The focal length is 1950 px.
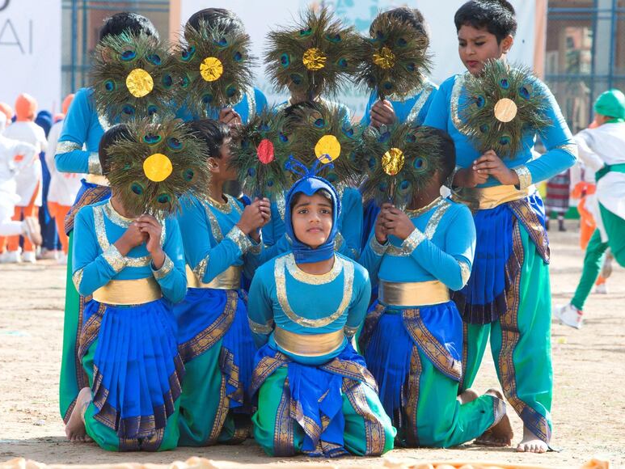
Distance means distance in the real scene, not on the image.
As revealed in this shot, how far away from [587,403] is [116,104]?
372 centimetres

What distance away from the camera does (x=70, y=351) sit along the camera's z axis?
28.8ft

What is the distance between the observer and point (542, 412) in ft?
27.3

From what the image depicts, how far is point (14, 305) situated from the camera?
17963 millimetres

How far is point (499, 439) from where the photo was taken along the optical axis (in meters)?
8.61

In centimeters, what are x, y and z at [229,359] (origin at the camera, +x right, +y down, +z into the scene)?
(-35, 53, 821)

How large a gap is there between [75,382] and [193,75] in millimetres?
1484

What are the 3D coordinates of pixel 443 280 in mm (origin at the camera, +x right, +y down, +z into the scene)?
(538, 188, 8019)

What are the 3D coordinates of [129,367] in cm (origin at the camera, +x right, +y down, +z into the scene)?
(-73, 53, 781)

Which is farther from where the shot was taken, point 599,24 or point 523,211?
point 599,24

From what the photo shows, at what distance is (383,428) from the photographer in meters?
7.72

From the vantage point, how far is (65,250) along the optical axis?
79.7ft

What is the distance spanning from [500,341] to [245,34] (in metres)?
1.76

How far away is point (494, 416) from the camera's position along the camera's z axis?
8329mm

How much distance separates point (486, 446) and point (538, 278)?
0.77 metres

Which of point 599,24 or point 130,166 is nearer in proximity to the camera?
point 130,166

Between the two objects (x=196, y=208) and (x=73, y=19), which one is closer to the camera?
(x=196, y=208)

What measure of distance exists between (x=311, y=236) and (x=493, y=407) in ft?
4.02

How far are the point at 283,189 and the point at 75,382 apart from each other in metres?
1.34

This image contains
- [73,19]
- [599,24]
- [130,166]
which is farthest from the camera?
[599,24]

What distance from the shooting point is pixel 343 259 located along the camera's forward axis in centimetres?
797

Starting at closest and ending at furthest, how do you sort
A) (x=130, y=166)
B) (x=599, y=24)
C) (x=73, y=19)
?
(x=130, y=166) → (x=73, y=19) → (x=599, y=24)

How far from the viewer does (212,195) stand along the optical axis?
834cm
